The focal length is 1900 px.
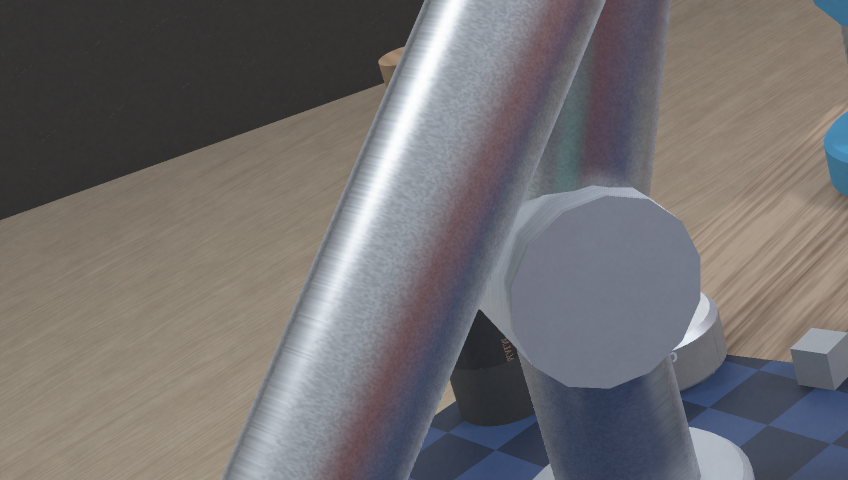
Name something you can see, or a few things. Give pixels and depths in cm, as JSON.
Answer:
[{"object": "cube", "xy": [821, 358], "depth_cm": 106.5}]

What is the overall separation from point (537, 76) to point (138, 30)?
3.901 meters

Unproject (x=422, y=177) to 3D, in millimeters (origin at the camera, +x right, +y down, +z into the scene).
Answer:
(-1, -26, 787)

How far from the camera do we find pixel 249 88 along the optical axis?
185.97 inches

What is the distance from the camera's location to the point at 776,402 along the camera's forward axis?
1077 mm

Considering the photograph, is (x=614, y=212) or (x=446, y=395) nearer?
(x=614, y=212)

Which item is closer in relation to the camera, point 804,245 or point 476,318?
point 476,318

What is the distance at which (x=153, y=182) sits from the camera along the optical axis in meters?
4.612

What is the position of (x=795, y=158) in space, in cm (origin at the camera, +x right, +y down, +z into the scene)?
(26.8, -5.9, 136.9)

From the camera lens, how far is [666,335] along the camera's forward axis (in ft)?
2.923

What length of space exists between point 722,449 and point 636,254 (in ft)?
0.526

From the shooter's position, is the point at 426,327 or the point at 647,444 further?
the point at 647,444

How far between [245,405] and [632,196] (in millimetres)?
2585

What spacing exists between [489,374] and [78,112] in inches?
143.30

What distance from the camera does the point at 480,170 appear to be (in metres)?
0.791

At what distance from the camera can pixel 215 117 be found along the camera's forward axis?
4726 mm

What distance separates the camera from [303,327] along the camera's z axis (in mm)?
792

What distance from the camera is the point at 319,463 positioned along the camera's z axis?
771 mm
